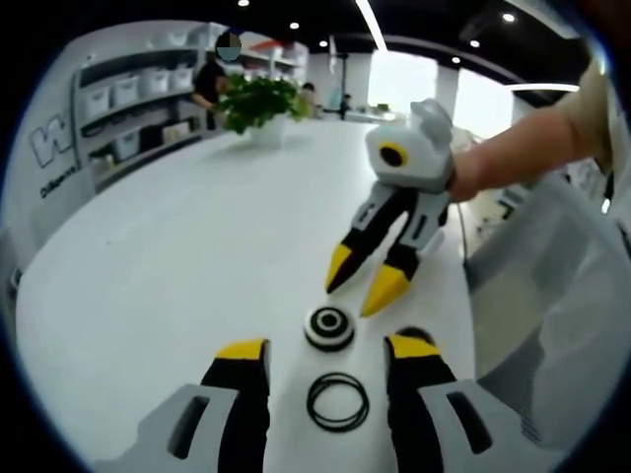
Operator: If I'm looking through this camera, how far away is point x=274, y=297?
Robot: approx. 8 in
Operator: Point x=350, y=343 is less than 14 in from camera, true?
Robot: yes
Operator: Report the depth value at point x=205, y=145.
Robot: approx. 33 in
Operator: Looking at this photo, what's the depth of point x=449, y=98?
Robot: approx. 131 in
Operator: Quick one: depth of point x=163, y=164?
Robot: approx. 26 in
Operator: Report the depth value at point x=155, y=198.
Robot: approx. 15 in
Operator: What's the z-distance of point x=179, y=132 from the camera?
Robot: approx. 67 in
